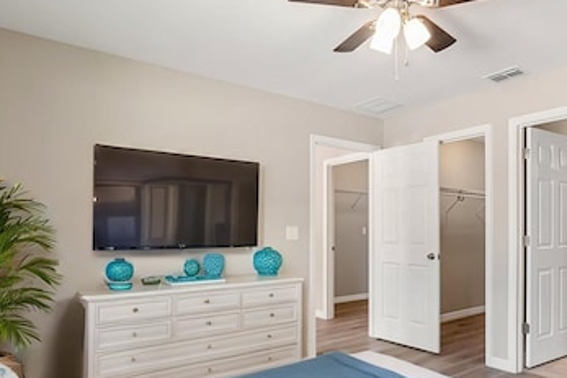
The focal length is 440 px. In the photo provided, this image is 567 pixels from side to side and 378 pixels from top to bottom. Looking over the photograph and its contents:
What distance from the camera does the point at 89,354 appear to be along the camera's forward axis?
9.30ft

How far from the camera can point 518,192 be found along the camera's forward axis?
351cm

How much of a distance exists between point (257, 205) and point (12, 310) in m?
1.89

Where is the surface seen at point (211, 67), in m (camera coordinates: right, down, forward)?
(-0.53, -0.92, 3.67)

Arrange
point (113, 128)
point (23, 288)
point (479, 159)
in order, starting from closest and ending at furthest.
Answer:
1. point (23, 288)
2. point (113, 128)
3. point (479, 159)

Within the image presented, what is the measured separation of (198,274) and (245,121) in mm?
1392

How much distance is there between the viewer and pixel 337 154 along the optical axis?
21.2ft

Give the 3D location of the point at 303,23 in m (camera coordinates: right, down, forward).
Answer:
(0.15, -0.99, 2.81)

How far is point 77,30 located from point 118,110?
58cm

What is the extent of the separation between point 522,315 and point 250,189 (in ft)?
8.49

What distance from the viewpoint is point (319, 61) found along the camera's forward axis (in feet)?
11.1

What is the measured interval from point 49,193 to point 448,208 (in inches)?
172

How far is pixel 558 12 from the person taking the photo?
8.02 feet

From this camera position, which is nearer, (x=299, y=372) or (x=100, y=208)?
(x=299, y=372)

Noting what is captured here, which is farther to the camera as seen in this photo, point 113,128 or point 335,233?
point 335,233

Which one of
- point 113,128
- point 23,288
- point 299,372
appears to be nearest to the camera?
point 299,372

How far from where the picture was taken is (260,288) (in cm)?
342

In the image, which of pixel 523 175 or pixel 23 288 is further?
pixel 523 175

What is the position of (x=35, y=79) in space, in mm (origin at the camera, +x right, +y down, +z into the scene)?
(-1593, -694, 3245)

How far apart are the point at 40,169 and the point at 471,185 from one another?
16.2ft

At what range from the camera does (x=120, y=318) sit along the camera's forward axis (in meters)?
2.92

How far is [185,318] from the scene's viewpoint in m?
3.11

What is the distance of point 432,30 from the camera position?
2182mm
